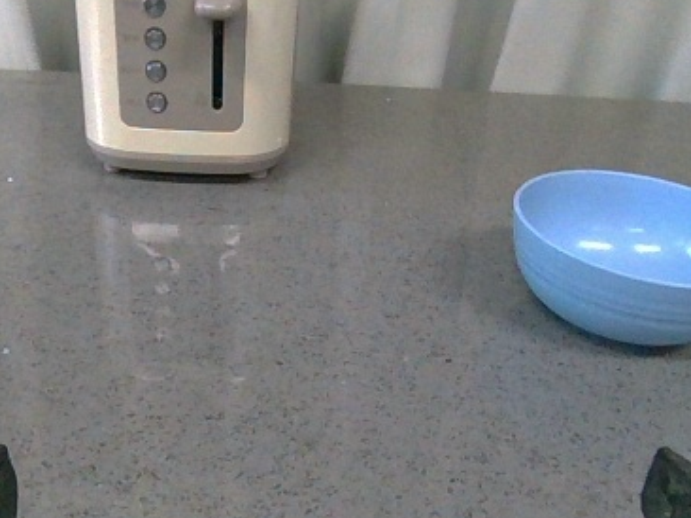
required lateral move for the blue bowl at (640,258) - Right
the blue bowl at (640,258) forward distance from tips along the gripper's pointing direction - 12.4 inches
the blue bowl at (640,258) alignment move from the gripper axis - Right: 8.5 inches; down: 4.7 inches
